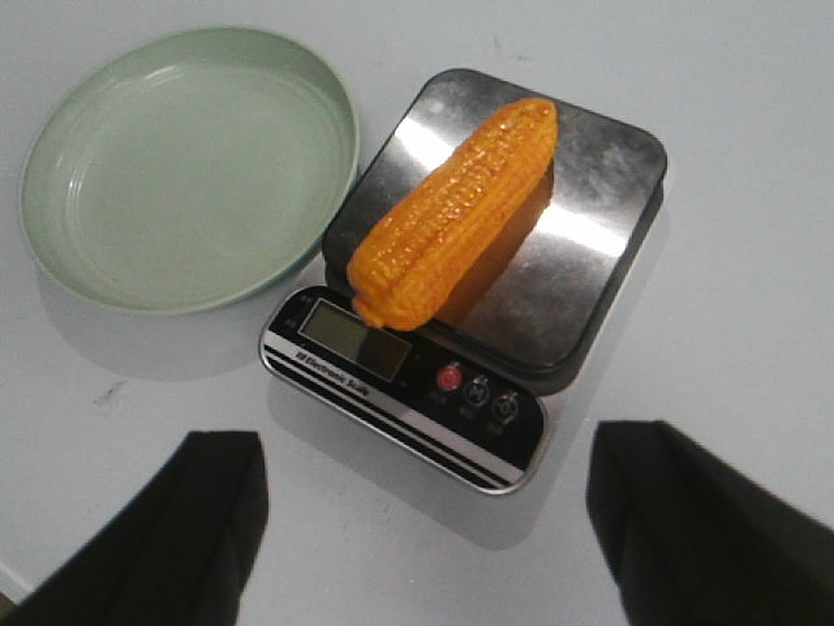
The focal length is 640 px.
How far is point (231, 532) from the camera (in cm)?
8.6
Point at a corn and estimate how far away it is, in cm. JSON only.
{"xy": [421, 248], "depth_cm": 26.9}
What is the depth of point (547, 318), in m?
0.292
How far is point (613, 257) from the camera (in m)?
0.301
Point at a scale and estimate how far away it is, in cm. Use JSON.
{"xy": [461, 390], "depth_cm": 29.7}
